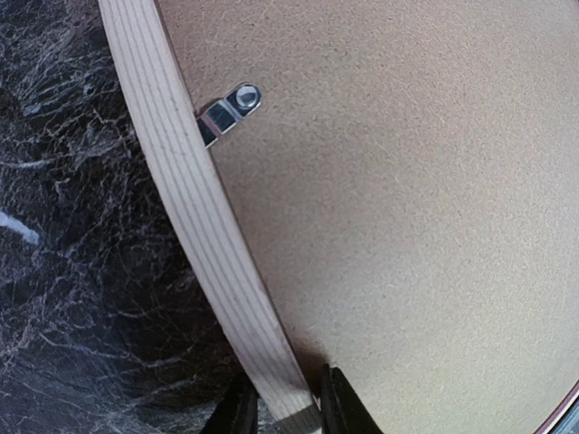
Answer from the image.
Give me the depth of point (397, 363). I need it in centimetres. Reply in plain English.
In camera coordinates, point (397, 363) has a depth of 10.5cm.
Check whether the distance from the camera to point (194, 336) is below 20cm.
Yes
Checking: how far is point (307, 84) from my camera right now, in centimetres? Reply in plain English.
The camera is separated from point (307, 84) by 9.0cm.
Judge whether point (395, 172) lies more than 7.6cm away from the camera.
Yes
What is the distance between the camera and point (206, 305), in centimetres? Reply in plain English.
Measured from the camera, point (206, 305) is 9.3cm away.
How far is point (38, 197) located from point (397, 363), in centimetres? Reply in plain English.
The vector from point (38, 197) to point (397, 363) has a length of 13.9cm.
